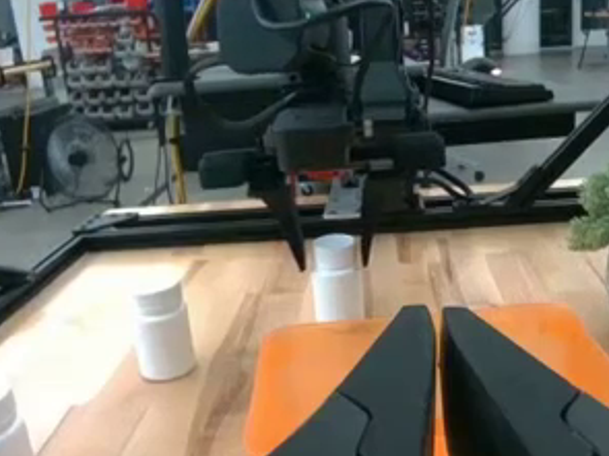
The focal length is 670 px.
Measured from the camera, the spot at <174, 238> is 27.6 inches away.
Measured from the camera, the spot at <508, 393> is 2.9 inches away.
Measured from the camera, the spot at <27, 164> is 140.2 inches away.
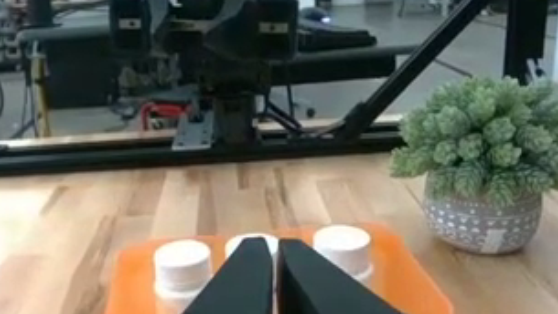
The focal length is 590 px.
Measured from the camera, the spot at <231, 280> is 3.3 inches away.
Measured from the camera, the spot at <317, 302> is 3.1 inches away.
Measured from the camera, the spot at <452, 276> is 15.0 inches away.
